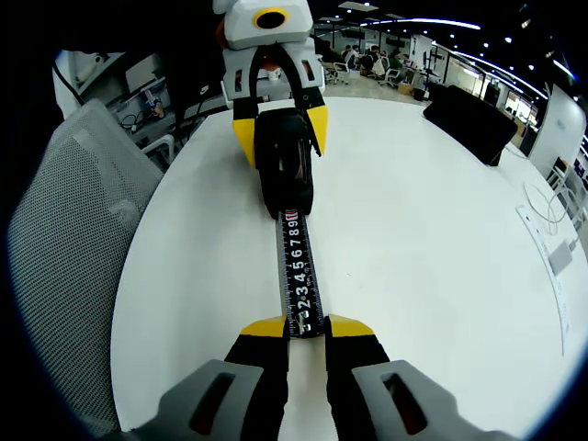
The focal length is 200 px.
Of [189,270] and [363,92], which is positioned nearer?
[189,270]

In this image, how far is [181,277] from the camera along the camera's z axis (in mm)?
145

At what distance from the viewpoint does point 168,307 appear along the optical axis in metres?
0.127

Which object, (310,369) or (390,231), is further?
(390,231)

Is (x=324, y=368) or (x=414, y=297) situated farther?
(x=414, y=297)

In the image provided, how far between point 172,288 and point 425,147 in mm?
395

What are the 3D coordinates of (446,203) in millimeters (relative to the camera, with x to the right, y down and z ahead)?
(170, -27, 184)

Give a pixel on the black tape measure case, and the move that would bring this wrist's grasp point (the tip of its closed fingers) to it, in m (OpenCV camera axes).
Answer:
(286,169), offset (-0.016, -0.104, 0.017)

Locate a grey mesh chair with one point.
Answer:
(74, 211)

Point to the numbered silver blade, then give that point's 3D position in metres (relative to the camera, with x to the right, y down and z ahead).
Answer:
[296, 266], at (-0.004, 0.030, 0.140)

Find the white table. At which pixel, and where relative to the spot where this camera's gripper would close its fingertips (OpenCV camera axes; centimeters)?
[413, 231], offset (10.2, -5.7, 3.8)

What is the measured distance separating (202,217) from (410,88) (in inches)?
192.06

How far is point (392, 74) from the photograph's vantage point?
3.247 m

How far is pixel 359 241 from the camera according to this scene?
16.0cm

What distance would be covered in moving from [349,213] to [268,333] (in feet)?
0.434

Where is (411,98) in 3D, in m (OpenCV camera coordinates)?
(2.295, -2.669, 2.973)

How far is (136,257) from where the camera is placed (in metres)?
0.158

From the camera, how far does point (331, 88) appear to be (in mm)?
3103

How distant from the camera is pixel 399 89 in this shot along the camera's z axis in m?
3.176

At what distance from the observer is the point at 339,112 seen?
35.2 centimetres

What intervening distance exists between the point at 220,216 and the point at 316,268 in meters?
0.110
